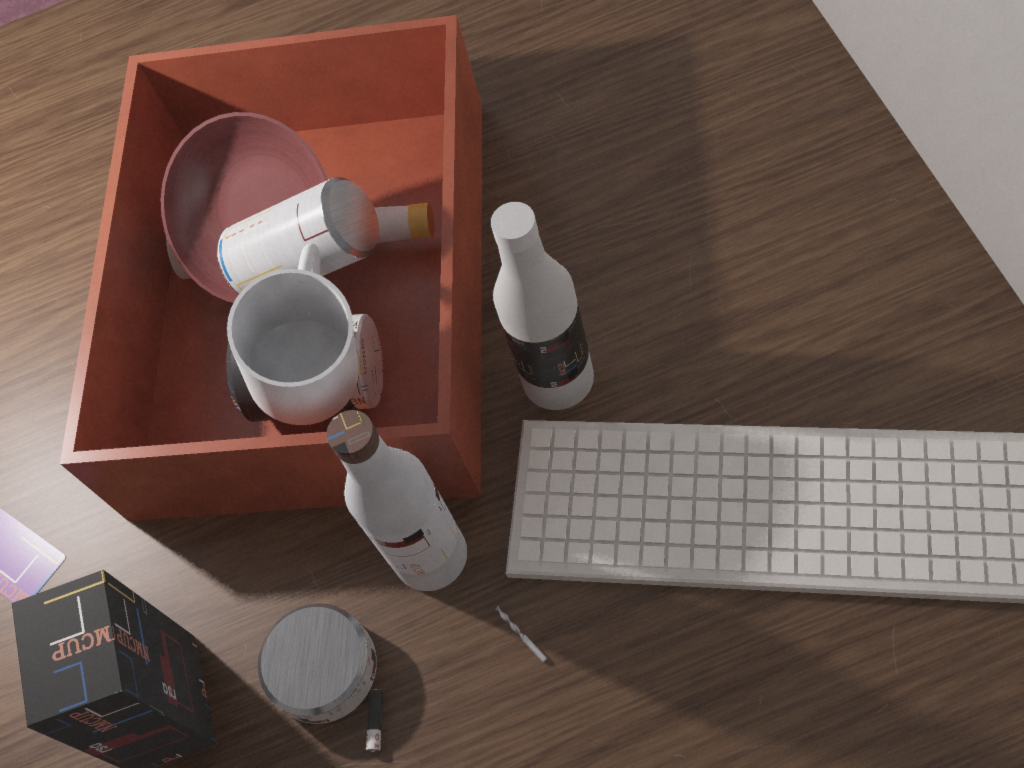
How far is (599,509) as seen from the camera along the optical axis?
980mm

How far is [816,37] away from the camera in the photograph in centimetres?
117.6

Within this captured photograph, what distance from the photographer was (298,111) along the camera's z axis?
3.928 ft

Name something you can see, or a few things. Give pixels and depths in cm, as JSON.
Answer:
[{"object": "battery", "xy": [374, 720], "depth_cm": 94.0}, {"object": "can", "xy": [297, 226], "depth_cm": 97.3}]

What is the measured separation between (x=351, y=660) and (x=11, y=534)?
342 mm

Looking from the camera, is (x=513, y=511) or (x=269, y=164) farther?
(x=269, y=164)

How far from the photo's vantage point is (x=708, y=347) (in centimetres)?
104.7

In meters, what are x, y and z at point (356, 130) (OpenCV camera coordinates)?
(-0.148, -0.242, 1.212)

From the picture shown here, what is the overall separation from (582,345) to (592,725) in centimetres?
28.5

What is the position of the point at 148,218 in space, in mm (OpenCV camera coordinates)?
(-324, -147, 1132)

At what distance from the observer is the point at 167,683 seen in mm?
905

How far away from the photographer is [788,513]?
95.4 cm

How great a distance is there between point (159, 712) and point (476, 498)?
29.2 centimetres

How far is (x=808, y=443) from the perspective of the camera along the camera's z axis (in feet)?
3.203

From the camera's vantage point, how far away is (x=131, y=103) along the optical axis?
3.663 feet

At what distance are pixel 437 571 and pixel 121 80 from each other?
2.162 ft

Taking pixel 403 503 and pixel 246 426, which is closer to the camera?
pixel 403 503

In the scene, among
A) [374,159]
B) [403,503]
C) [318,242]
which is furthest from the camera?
[374,159]
